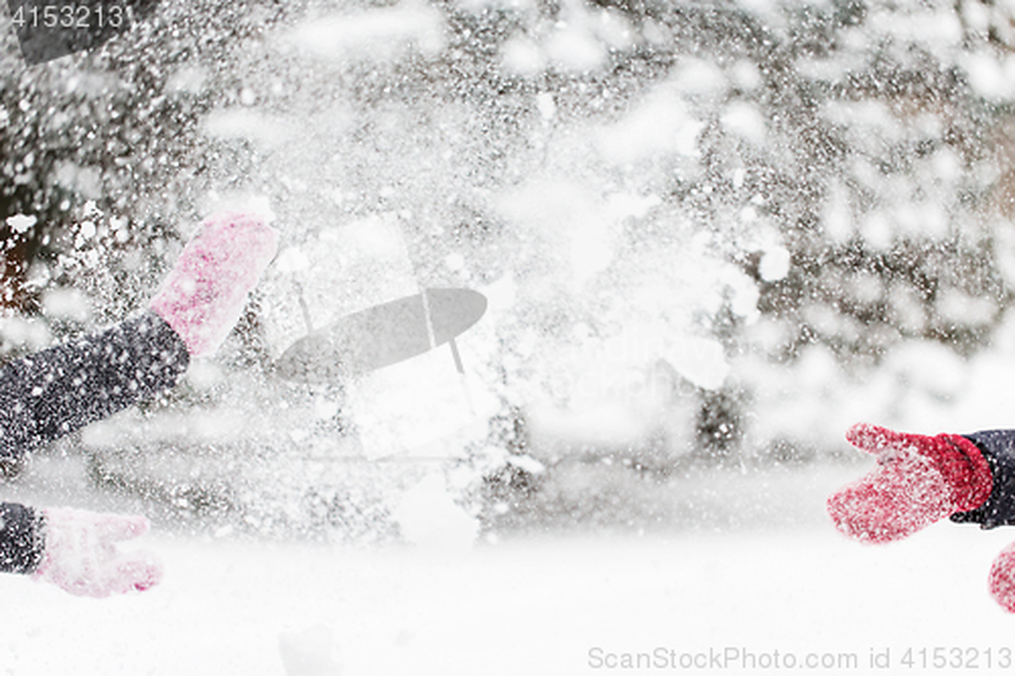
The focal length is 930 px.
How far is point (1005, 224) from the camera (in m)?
1.202
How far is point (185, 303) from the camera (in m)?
1.100
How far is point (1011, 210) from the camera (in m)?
1.215
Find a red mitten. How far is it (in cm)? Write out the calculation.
Location: (910, 484)
Opposite edges: (829, 508), (985, 459)
Apparent size = sqrt((985 - 829)^2 + (508 - 459)^2) = 164 px
Actual size: about 20.0 cm
Distance from the camera = focal length * actual size / apparent size = 930 * 20.0 / 164 = 113.4 cm
